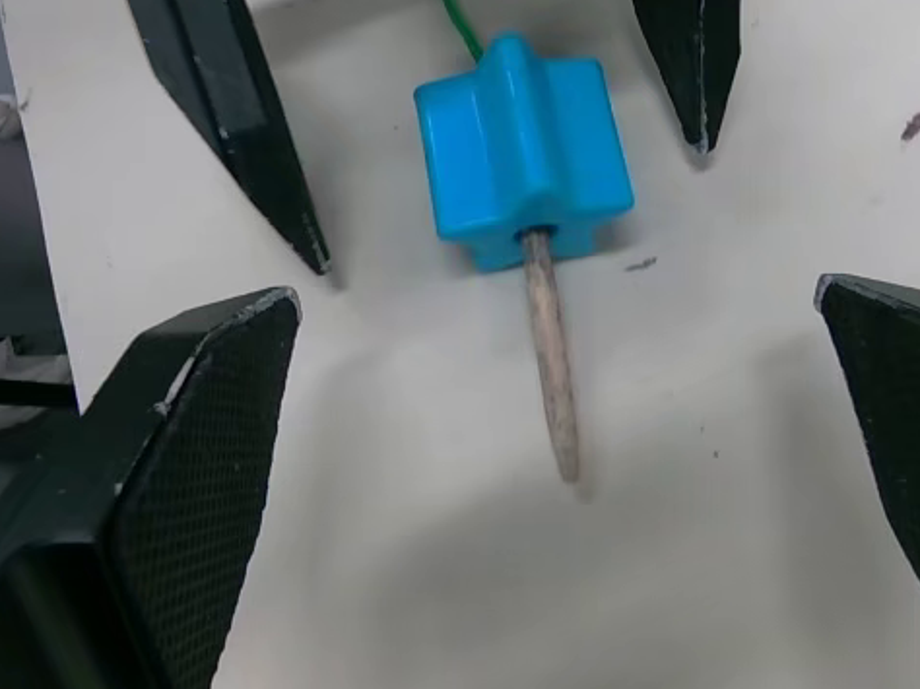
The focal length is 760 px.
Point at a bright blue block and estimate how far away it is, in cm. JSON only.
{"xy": [519, 131], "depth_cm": 12.1}
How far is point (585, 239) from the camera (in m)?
0.133
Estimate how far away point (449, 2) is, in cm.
16.6
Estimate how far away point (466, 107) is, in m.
0.132
